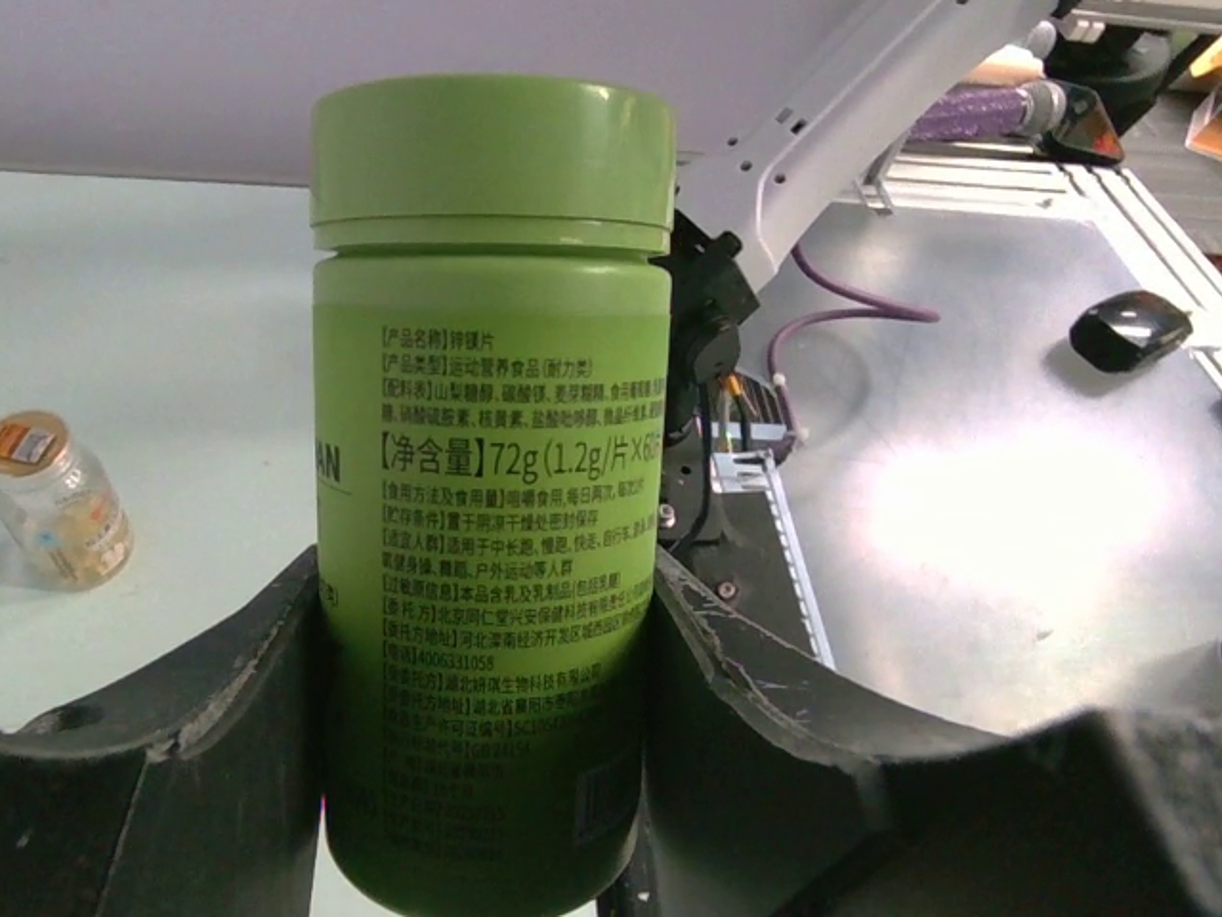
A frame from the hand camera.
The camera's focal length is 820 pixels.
<question>What does the round green cap measure lengthwise (centimeters)?</question>
<answer>Roughly 4.4 cm.</answer>
<question>From this photo, how wide is the round green cap (centimeters)?</question>
<answer>Roughly 1.7 cm.</answer>
